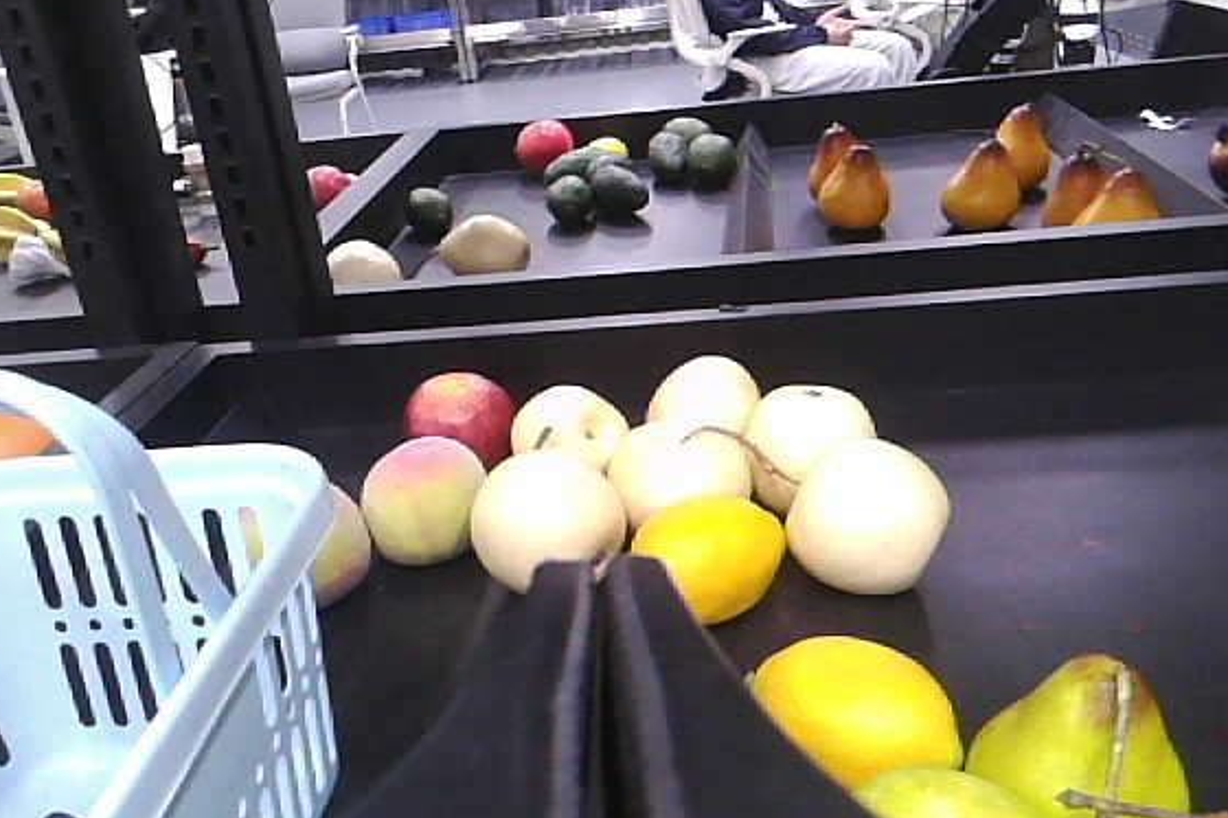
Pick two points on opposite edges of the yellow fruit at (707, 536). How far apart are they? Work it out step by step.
True span ≈ 6.4 cm
Endpoints: (676, 503), (761, 594)
Span in pixels = √((761 - 676)² + (594 - 503)²) = 125 px
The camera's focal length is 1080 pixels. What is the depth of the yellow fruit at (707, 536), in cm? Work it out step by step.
Depth = focal length × true span / span in pixels = 1080 × 6.4 / 125 = 55.3 cm
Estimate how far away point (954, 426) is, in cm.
74.0
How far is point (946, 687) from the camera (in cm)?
50.5
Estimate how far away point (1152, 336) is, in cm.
76.1
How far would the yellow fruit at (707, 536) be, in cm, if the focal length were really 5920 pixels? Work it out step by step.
Depth = focal length × true span / span in pixels = 5920 × 6.4 / 125 = 303.1 cm
